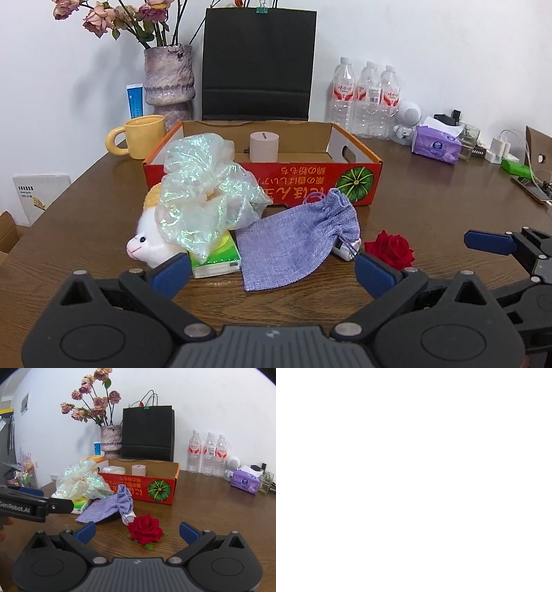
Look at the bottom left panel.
[INFO] the red box @ (143,489) distance from viewpoint: 332 millimeters.
[INFO] sensor-to-bench @ (215,506) distance: 321 millimeters.
[INFO] dist the bench @ (215,506) to the red box @ (143,489): 216 millimeters.
